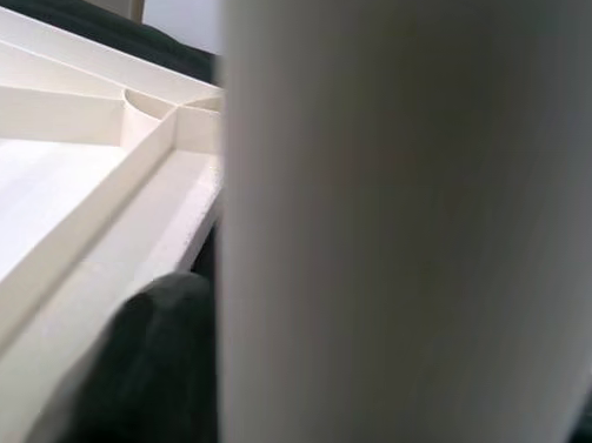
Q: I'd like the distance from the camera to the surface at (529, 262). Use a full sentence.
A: The distance from the camera to the surface at (529, 262) comes out to 2.1 in.
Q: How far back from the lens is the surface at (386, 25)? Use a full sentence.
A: The z-distance from the camera to the surface at (386, 25) is 1.9 in.
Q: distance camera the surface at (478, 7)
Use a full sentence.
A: The camera sees the surface at (478, 7) at a depth of 1.8 in.
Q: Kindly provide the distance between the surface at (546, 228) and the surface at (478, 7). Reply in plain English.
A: Straight-line distance, the surface at (546, 228) to the surface at (478, 7): 0.9 in.
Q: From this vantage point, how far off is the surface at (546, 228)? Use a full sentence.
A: From the lens, the surface at (546, 228) is about 2.1 in away.
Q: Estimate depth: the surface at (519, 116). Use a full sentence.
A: The surface at (519, 116) sits 1.9 in from the camera.
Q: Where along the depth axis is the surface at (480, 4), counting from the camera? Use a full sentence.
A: Relative to the camera, the surface at (480, 4) sits at a depth of 1.8 in.
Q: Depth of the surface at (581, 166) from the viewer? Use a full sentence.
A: The range from the camera to the surface at (581, 166) is 2.0 in.
